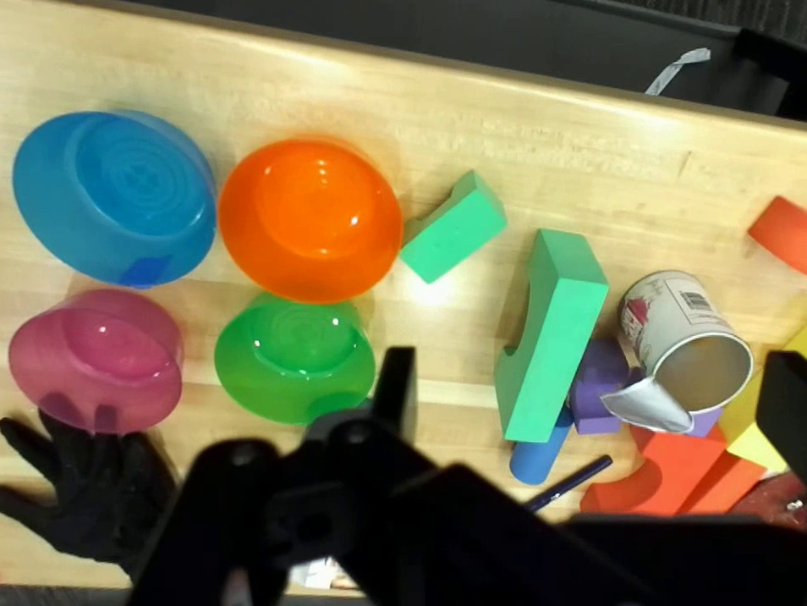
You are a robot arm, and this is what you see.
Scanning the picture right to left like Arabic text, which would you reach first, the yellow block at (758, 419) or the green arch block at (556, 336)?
the yellow block
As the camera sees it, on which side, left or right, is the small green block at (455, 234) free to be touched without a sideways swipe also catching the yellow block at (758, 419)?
left
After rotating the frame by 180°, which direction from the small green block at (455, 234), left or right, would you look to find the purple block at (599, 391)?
left
